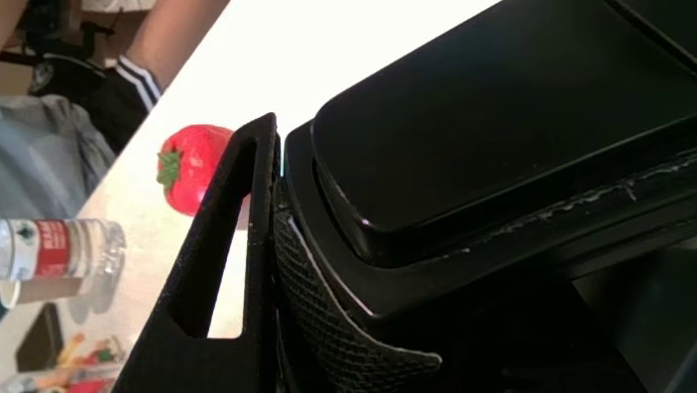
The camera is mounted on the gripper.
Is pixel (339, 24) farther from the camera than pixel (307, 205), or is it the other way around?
Pixel (339, 24).
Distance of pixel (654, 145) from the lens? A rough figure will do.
9 centimeters.
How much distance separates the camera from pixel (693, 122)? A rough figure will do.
9 centimeters.
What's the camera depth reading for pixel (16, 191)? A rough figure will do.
100 centimeters.
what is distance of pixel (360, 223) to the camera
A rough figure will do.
9 centimeters.
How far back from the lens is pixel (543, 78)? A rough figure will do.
10 centimeters.
